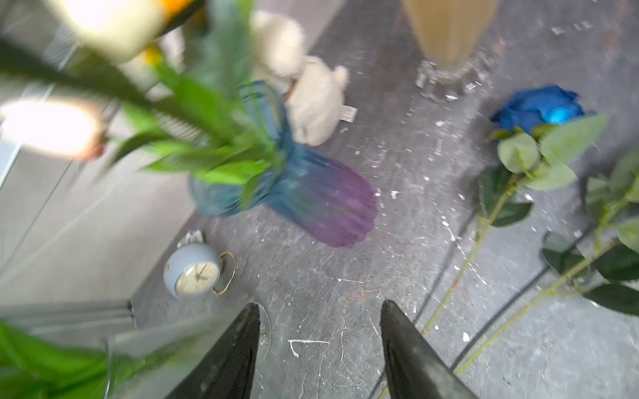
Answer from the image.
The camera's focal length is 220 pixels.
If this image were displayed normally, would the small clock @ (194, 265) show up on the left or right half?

Left.

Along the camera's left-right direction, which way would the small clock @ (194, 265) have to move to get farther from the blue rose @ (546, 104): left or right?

Left.

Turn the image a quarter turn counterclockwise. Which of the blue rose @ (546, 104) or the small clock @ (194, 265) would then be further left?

The blue rose.

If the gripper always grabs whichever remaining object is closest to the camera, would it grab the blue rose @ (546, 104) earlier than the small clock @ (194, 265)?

Yes.

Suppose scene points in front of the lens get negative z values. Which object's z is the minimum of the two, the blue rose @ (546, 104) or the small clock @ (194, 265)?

The small clock.

